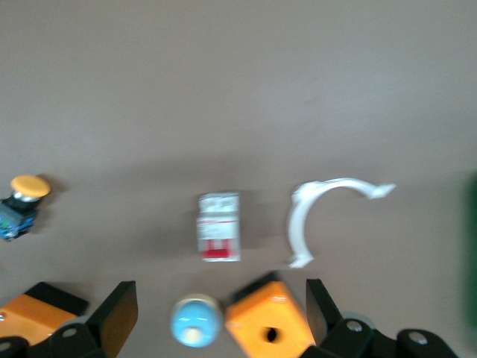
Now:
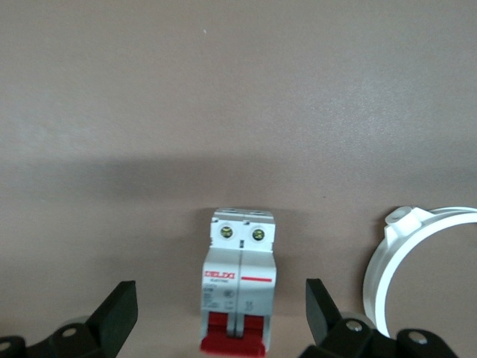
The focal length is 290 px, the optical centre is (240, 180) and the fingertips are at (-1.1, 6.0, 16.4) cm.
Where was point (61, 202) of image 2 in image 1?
[116, 192]
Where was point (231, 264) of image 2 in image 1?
[213, 216]
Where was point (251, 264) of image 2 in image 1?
[224, 216]
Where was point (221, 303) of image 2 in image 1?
[209, 236]
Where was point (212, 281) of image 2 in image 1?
[203, 226]
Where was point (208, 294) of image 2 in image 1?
[201, 231]
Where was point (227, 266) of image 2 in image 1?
[211, 218]
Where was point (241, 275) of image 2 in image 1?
[218, 221]
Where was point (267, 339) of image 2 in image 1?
[237, 251]
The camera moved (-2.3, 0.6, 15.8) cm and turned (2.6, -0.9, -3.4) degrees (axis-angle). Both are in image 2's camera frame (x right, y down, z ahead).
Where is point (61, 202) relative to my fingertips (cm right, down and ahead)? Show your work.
In image 1: (116, 192)
Lens distortion: small
Without the rotation = (116, 192) rotated by (-2.6, 0.9, 3.4) degrees = (120, 198)
Parallax in x = 120 - 61 = 59 px
Pixels from centre = 120 - 240 = -120 px
Depth = (focal length * move right - pixels from centre * move ahead) / parallax = (290 * (-2.3) - (-120) * 15.8) / 59 = (-667 - (-1896)) / 59 = 1229 / 59 = 20.8 cm
Right of the camera ~ -13.0 cm
Down from the camera ~ 1.6 cm
From the fingertips = (right, down, depth) - fingertips = (-13.0, 1.6, 20.8) - (-1.1, 6.0, 16.4) = (-11.9, -4.4, 4.4) cm
Between the fingers? no
